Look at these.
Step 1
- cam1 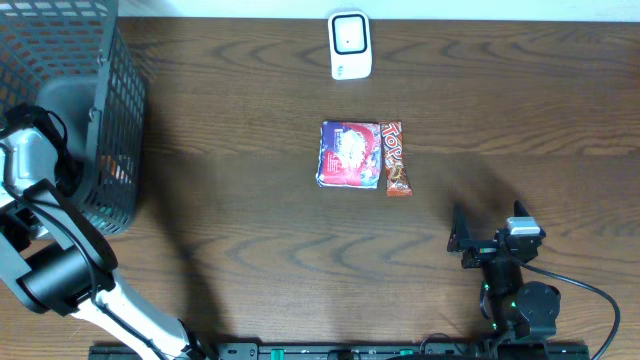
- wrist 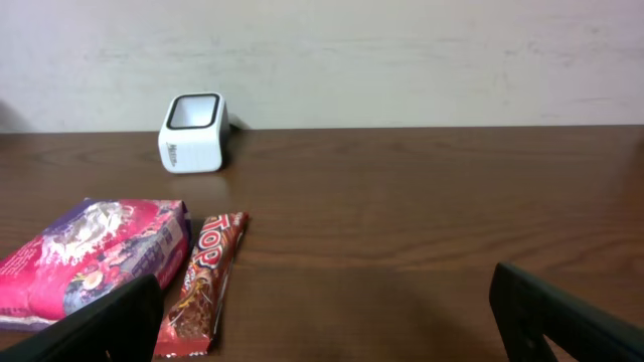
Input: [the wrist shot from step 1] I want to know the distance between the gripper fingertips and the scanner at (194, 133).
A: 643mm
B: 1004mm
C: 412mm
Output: C: 412mm
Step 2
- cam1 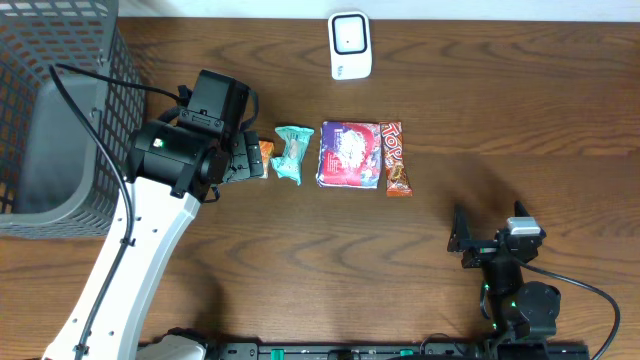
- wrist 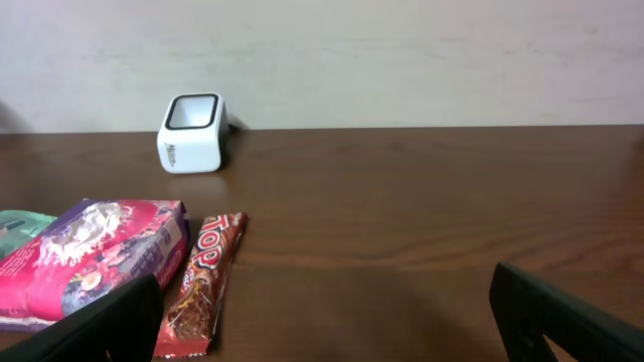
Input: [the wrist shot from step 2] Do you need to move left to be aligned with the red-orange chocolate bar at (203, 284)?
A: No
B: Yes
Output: B: Yes
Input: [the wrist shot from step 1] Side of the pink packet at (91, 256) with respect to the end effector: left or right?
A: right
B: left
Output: B: left
